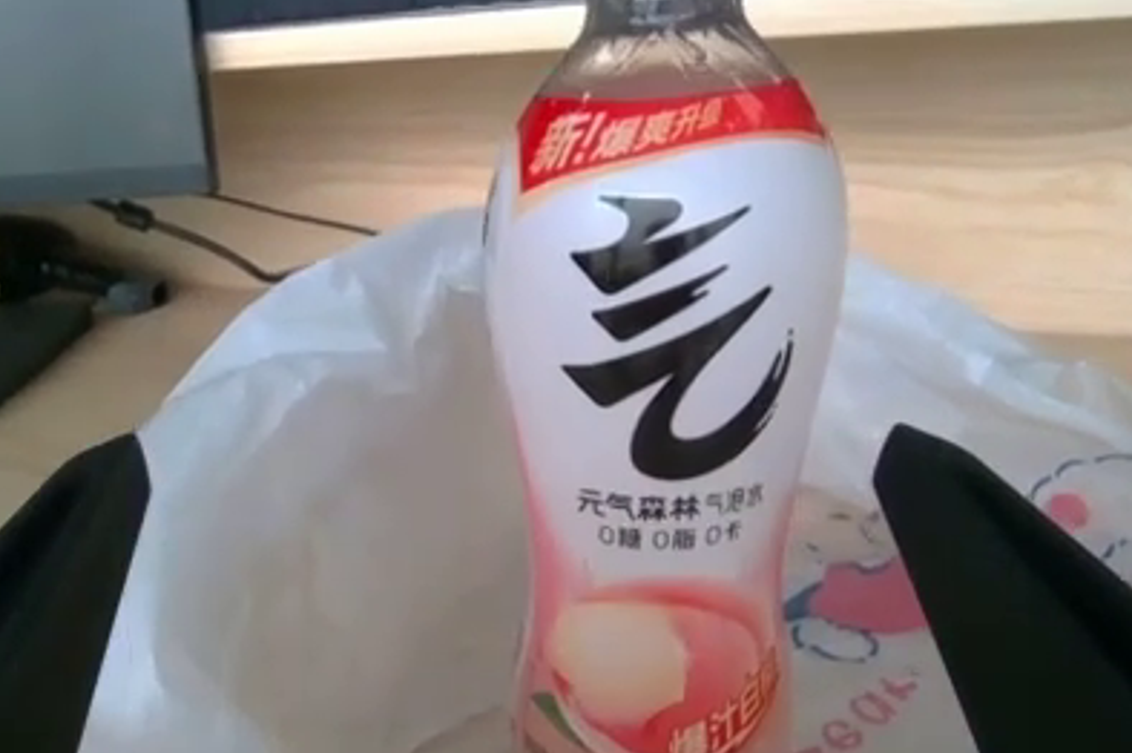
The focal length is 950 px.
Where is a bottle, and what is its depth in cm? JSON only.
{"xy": [667, 237], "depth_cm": 13.2}
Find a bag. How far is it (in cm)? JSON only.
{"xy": [349, 740], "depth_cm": 25.6}
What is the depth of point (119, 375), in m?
0.564
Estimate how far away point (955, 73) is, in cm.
45.7
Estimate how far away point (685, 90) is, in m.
0.130
